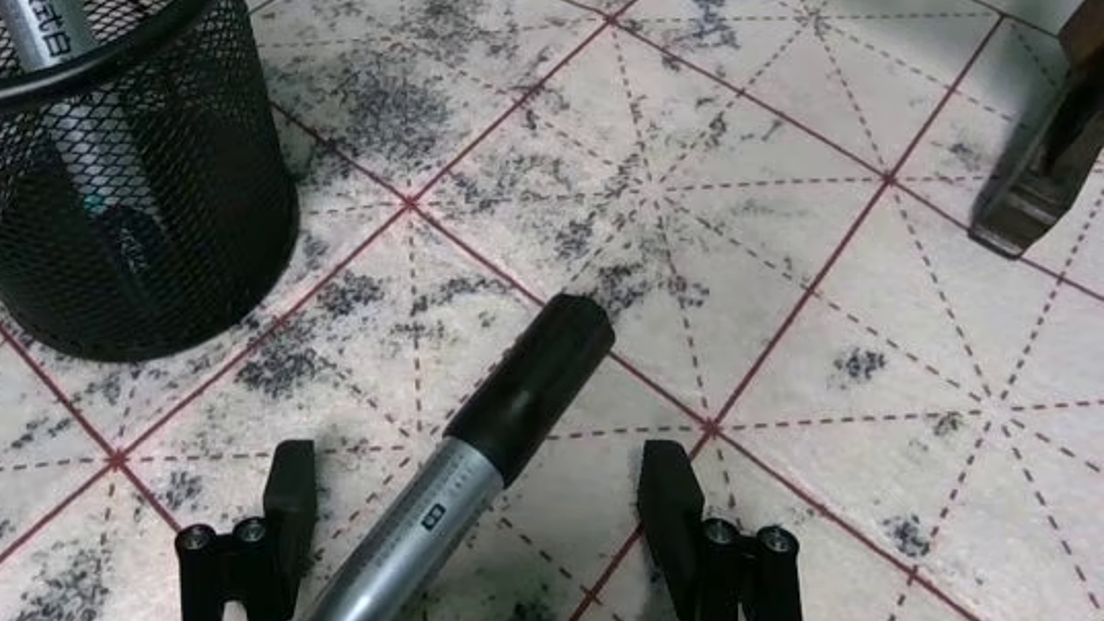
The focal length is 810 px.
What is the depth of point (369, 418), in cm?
20.0
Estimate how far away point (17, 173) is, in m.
0.151
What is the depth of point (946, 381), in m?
0.203
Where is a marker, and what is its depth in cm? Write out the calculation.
Location: (502, 424)
Edge pixels: (426, 463), (485, 511)
Apparent size = sqrt((485 - 426)**2 + (511 - 463)**2) = 76 px
Physical size ~ 1.6 cm
Distance = focal length * physical size / apparent size = 810 * 1.6 / 76 = 17.1 cm
